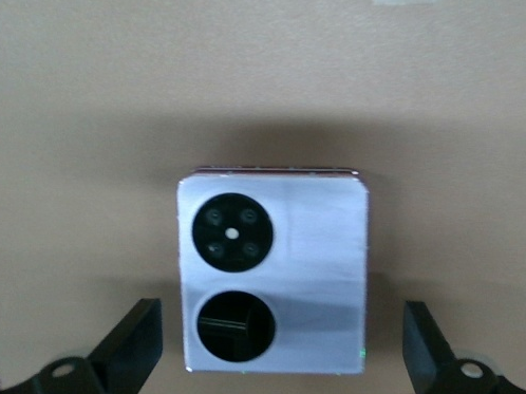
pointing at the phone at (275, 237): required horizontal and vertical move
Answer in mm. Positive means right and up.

[-3, +32]

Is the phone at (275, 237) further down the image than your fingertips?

no

